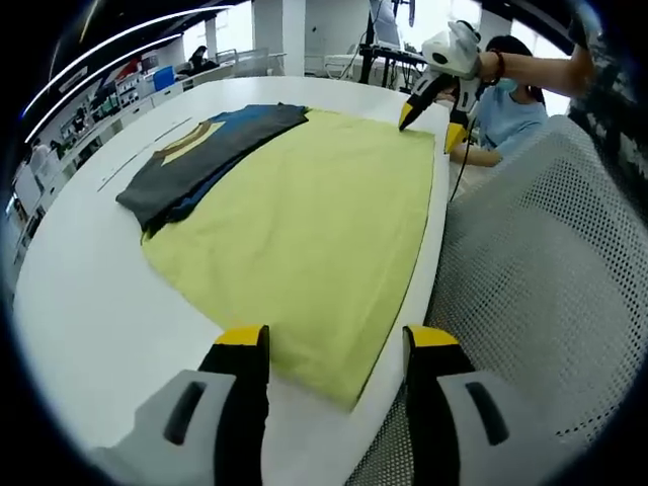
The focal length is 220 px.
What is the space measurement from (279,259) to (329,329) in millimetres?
64

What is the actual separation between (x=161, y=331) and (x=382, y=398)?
6.46 inches

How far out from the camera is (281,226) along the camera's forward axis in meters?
0.178

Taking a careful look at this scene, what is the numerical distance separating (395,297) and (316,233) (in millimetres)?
80

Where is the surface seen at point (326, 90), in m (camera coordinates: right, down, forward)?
(-0.019, -0.393, 0.468)

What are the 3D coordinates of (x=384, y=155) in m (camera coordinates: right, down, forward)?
(0.065, -0.108, 0.256)

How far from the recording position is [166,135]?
329 mm

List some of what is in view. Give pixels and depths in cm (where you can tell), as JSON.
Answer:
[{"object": "thin strip", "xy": [126, 163]}, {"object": "large yellow-green sheet", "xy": [314, 213], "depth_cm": 18.8}, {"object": "grey mesh chair", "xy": [537, 263]}, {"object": "white table", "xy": [91, 294]}]

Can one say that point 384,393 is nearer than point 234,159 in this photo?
Yes

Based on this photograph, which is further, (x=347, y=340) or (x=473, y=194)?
(x=473, y=194)

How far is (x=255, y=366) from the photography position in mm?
71

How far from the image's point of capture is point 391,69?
4.591 ft

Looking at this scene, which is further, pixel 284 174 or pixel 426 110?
pixel 426 110

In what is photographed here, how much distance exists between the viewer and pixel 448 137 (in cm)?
24.7

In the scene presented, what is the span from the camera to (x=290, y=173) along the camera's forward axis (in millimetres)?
223

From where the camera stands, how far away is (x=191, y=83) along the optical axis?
2080 mm

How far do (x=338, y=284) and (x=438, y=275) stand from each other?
85 mm

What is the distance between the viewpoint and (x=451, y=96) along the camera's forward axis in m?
0.251
